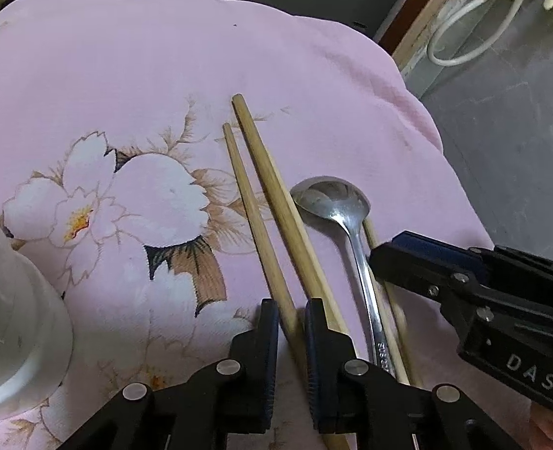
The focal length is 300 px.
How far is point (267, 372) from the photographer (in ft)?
0.255

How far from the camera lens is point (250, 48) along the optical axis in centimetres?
22.5

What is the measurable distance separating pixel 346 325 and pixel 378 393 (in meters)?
0.065

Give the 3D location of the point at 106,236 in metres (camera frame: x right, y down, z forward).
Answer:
(-0.069, 0.004, 0.109)

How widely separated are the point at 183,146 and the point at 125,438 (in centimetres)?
13.4

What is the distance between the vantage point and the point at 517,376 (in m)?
0.064

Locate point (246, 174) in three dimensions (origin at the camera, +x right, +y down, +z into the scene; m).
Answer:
(-0.016, -0.026, 0.155)

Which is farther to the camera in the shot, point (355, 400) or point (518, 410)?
point (518, 410)

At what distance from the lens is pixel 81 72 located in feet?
0.491

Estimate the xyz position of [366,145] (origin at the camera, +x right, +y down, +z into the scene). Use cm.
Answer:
(6.5, -5.8, 20.7)

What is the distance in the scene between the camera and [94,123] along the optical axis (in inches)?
5.34

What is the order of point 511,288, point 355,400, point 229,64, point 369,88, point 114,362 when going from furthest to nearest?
point 369,88 > point 229,64 > point 511,288 > point 114,362 > point 355,400

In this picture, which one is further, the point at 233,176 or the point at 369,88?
the point at 369,88

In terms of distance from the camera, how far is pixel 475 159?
0.672m

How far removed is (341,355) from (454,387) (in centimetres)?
3.6

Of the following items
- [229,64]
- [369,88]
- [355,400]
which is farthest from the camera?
[369,88]

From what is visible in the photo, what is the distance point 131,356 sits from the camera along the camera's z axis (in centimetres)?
9.1

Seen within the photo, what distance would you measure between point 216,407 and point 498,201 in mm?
800

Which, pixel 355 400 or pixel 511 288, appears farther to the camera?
pixel 511 288

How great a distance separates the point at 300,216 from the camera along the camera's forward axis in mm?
153

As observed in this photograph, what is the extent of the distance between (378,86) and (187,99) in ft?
0.610

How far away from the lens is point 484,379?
131 millimetres

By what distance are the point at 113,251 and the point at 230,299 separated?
0.052 meters
